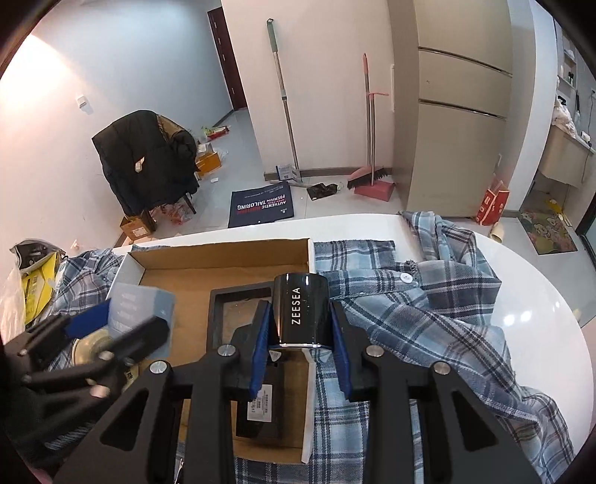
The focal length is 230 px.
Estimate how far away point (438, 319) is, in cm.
14.9
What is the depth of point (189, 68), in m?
2.16
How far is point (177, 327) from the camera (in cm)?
21.1
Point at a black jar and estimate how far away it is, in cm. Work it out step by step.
Position in the image: (301, 312)
Endpoints: (273, 312), (329, 308)
Apparent span = sqrt((329 - 273)^2 + (312 - 308)^2) = 56 px
True span: about 2.8 cm
Distance from the camera = focal length * true span / apparent span = 230 * 2.8 / 56 = 11.5 cm
